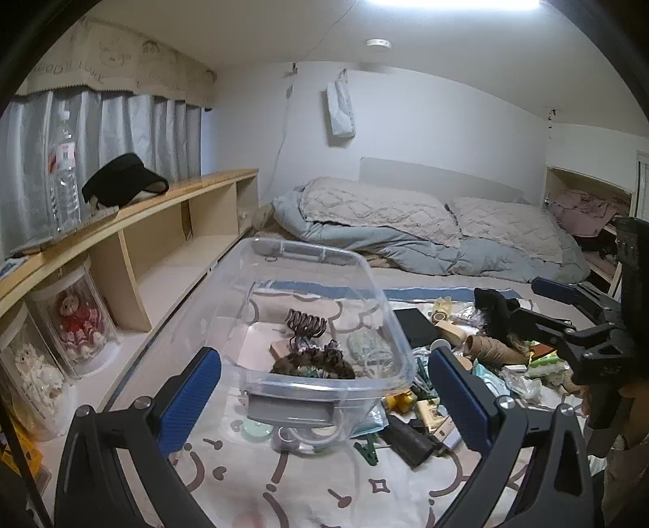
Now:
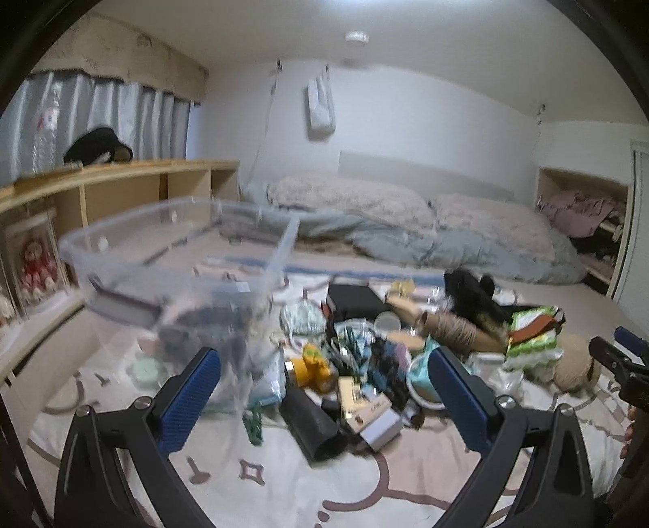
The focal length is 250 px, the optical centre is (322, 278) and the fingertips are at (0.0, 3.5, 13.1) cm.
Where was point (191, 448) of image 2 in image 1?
[326, 481]
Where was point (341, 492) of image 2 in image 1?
[437, 483]
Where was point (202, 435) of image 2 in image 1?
[328, 468]
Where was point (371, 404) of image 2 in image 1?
[447, 420]
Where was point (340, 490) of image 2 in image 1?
[436, 482]
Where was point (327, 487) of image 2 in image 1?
[428, 482]
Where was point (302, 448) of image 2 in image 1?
[405, 460]
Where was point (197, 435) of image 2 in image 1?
[324, 469]
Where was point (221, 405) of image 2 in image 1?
[336, 441]
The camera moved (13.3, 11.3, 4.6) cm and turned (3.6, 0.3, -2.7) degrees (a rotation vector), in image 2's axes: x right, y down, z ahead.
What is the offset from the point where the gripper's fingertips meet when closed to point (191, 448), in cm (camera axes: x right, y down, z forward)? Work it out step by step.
Match in image 1: (326, 481)
Lens distortion: too large to triangulate
Estimated depth: about 19.5 cm
Right of the camera: about -14.1 cm
Down from the camera: about 18.3 cm
Offset = (right, down, depth) - fingertips = (-14.1, 18.3, 19.5) - (0.0, 3.5, 13.1) = (-14.1, 14.8, 6.4) cm
Between the fingers? no
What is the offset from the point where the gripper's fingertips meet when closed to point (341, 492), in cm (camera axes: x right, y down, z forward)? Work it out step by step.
Match in image 1: (437, 483)
Lens distortion: too large to triangulate
Estimated depth: about 17.9 cm
Right of the camera: about 1.9 cm
Down from the camera: about 21.0 cm
Offset = (right, down, depth) - fingertips = (1.9, 21.0, 17.9) - (0.0, 3.5, 13.1) = (1.9, 17.5, 4.8) cm
Between the fingers? no
